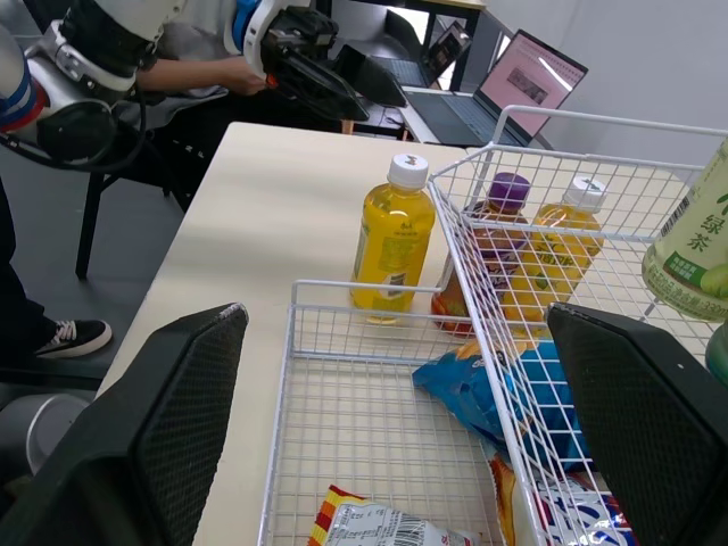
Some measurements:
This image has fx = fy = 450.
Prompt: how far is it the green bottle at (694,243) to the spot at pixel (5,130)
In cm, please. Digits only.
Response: 45.8

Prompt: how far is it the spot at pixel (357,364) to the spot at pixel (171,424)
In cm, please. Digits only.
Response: 31.0

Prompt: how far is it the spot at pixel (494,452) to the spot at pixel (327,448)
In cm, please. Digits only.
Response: 11.2

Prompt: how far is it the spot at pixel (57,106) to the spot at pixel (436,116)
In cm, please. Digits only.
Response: 96.1

